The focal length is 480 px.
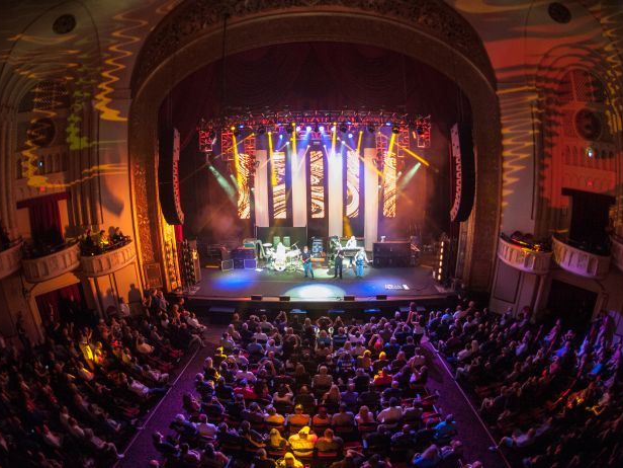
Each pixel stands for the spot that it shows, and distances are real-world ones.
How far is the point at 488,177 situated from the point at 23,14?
12478 millimetres

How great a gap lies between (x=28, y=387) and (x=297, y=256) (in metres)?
9.84

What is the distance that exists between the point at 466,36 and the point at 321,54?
4.25 m

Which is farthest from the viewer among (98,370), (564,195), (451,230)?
(451,230)

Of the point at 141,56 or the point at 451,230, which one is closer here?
the point at 141,56

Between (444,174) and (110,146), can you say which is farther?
(444,174)

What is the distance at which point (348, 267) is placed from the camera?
1696cm

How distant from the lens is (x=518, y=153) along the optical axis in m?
13.5

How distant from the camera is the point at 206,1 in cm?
1322

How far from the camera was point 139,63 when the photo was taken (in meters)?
13.3

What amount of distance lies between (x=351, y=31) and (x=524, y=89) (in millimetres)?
5183

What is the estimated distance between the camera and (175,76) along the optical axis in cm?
1435

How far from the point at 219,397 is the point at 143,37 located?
9475mm

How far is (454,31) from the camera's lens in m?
13.4

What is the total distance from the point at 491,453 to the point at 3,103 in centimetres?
1283

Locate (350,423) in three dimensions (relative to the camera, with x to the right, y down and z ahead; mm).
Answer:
(656, 3200, 8104)

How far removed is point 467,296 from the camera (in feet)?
47.3

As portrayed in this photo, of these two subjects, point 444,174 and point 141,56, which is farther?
point 444,174

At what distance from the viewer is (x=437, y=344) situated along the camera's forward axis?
39.3ft

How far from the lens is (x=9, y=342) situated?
38.0 ft

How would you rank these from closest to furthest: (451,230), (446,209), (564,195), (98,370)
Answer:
(98,370)
(564,195)
(451,230)
(446,209)

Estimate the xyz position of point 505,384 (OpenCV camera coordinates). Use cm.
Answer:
(393, 305, 980)

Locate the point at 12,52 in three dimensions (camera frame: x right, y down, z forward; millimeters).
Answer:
(-6928, -4208, 11022)
